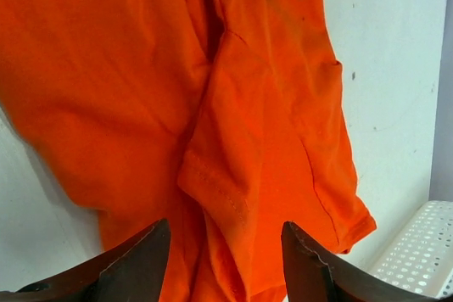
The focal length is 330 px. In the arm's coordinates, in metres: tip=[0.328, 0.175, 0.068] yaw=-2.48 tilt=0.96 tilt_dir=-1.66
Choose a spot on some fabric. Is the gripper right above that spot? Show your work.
Fabric: at (179, 102)
Where the gripper would land: (178, 210)
Offset right in the picture ≈ 0.001 m
Offset up in the picture ≈ 0.055 m
Picture right, in the arm's axes = (cos(yaw), sin(yaw)) = (cos(-2.48), sin(-2.48)) = (-0.789, -0.614)
Picture up, in the arm's axes = (-sin(yaw), cos(yaw)) = (0.614, -0.789)
Move = offset right × picture right + offset up × picture up = 0.001 × (-0.789, -0.614) + 0.055 × (0.614, -0.789) = (0.033, -0.044) m
New position = tip + move = (0.328, 0.175) + (0.033, -0.044) = (0.361, 0.131) m
Length of the move = √(0.033² + (-0.044)²) = 0.055 m
Lined up (within 0.02 m)? 0.055 ≥ 0.02, so no
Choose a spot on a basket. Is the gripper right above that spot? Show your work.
Basket: at (437, 258)
Where the gripper would land: (178, 210)
Offset right in the picture ≈ 0.313 m
Offset up in the picture ≈ -0.113 m
Picture right, in the arm's axes = (cos(yaw), sin(yaw)) = (cos(-2.48), sin(-2.48)) = (-0.789, -0.614)
Picture up, in the arm's axes = (-sin(yaw), cos(yaw)) = (0.614, -0.789)
Move = offset right × picture right + offset up × picture up = 0.313 × (-0.789, -0.614) + (-0.113) × (0.614, -0.789) = (-0.316, -0.103) m
New position = tip + move = (0.328, 0.175) + (-0.316, -0.103) = (0.012, 0.072) m
Length of the move = √((-0.316)² + (-0.103)²) = 0.332 m
Lined up (within 0.02 m)? 0.332 ≥ 0.02, so no
